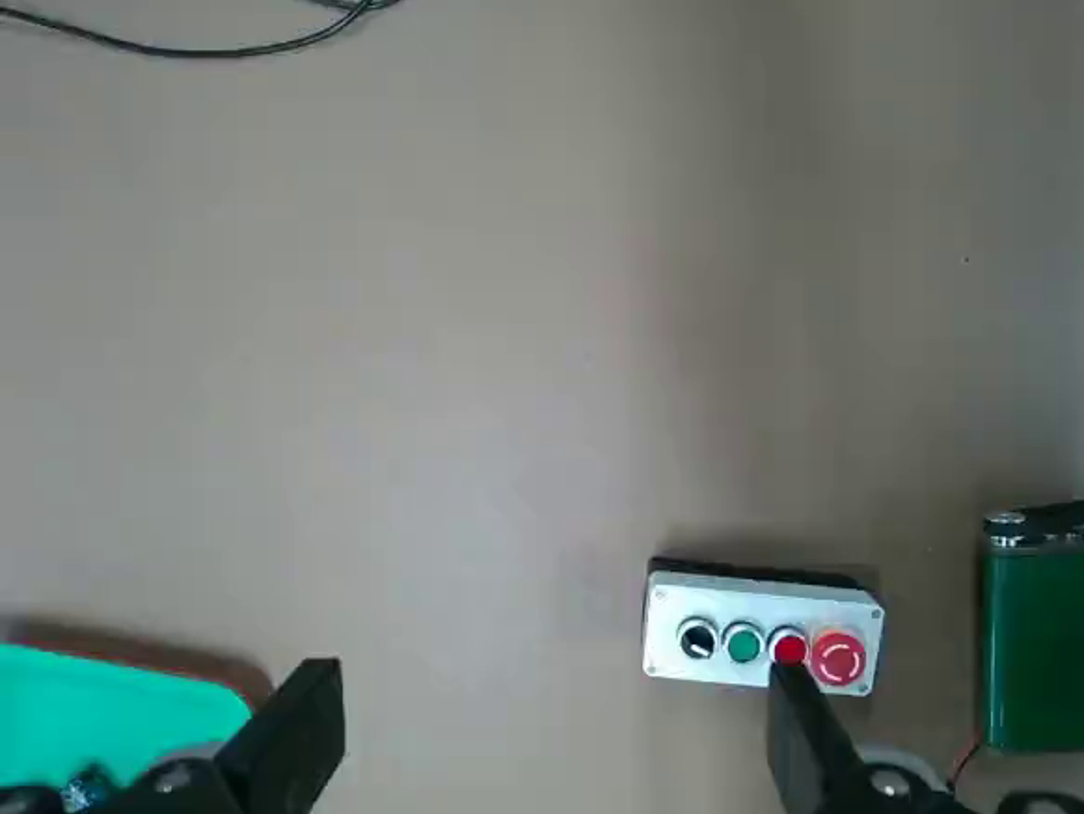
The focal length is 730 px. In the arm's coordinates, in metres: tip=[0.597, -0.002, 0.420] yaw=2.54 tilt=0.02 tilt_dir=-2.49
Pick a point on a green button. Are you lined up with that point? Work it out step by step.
Green button: at (742, 647)
Going straight down, the gripper lands at: (594, 445)
Error right in the image ≈ 0.106 m
Error up in the image ≈ -0.137 m
Image right, in the arm's axes = (cos(yaw), sin(yaw)) = (cos(2.54), sin(2.54)) = (-0.824, 0.566)
Image up, in the arm's axes = (-sin(yaw), cos(yaw)) = (-0.566, -0.824)
Move = error right × image right + error up × image up = 0.106 × (-0.824, 0.566) + (-0.137) × (-0.566, -0.824) = (-0.010, 0.173) m
Target = tip + move = (0.597, -0.002) + (-0.010, 0.173) = (0.587, 0.171) m
Distance to move = √((-0.010)² + 0.173²) = 0.173 m
Lined up (within 0.02 m)? 0.173 ≥ 0.02, so no
